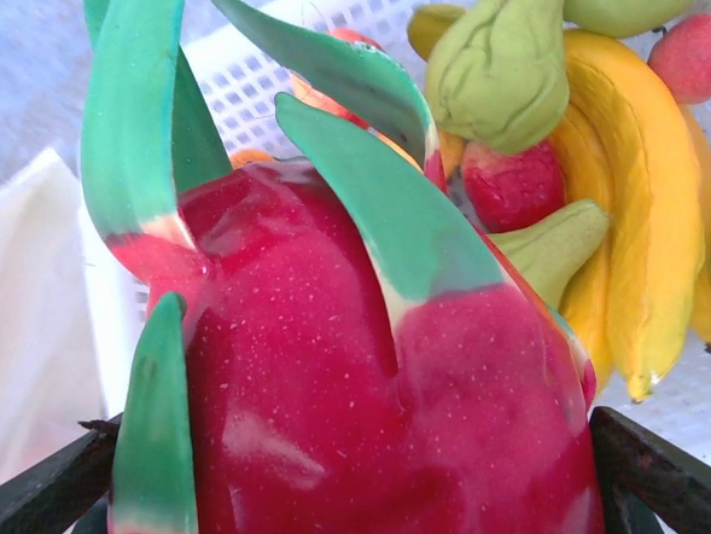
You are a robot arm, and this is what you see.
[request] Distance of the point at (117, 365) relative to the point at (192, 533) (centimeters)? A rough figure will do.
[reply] ~18 centimeters
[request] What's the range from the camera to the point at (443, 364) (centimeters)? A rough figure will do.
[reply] ~7 centimeters
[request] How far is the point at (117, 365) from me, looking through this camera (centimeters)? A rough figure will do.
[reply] ~22 centimeters
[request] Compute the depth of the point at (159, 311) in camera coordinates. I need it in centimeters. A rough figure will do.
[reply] ~7 centimeters
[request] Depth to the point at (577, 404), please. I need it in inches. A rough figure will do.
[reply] ~3 inches
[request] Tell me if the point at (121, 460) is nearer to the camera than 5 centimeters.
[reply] no
